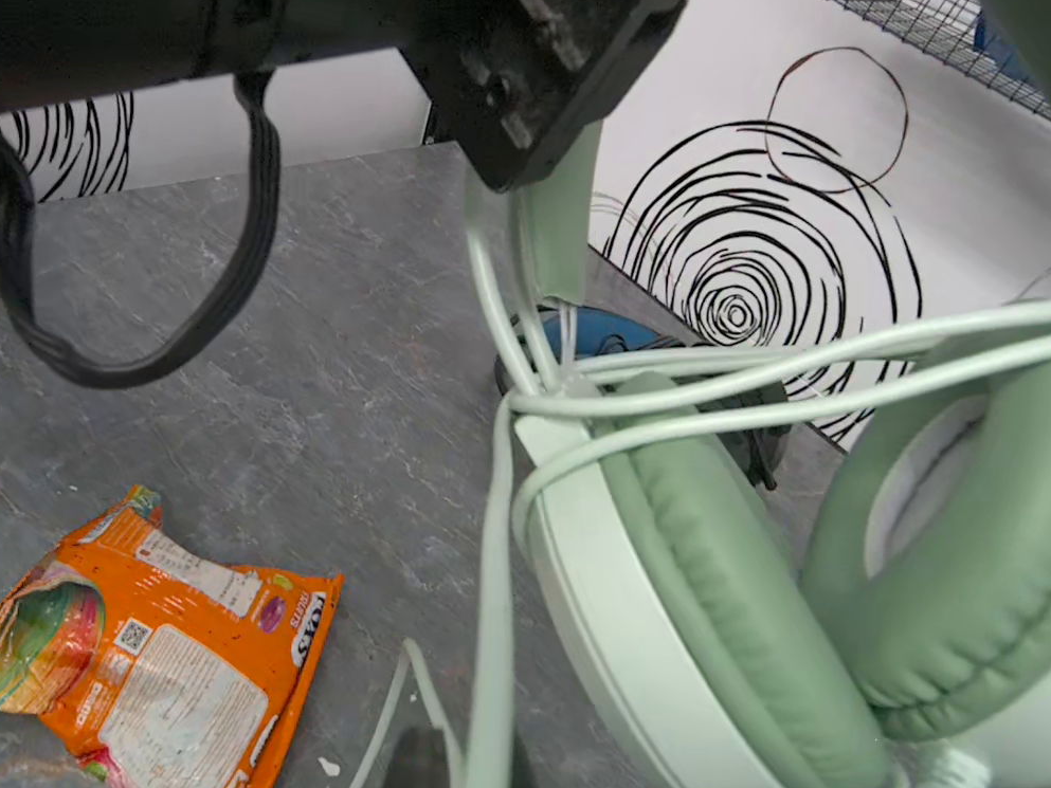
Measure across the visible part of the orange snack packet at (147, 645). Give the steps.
Physical size ≈ 13.9 cm
Edges: (30, 572), (293, 735)
Size in the image = √((293 − 30)² + (735 − 572)²) = 309 px
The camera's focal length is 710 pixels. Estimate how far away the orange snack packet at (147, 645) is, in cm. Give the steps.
Depth = focal length × physical size ÷ size in the image = 710 × 13.9 ÷ 309 = 31.9 cm
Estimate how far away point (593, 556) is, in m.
0.142
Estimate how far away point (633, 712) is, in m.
0.136
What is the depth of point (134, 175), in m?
0.696
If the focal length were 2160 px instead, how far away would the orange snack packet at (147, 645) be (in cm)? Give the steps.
Depth = focal length × physical size ÷ size in the image = 2160 × 13.9 ÷ 309 = 97.2 cm
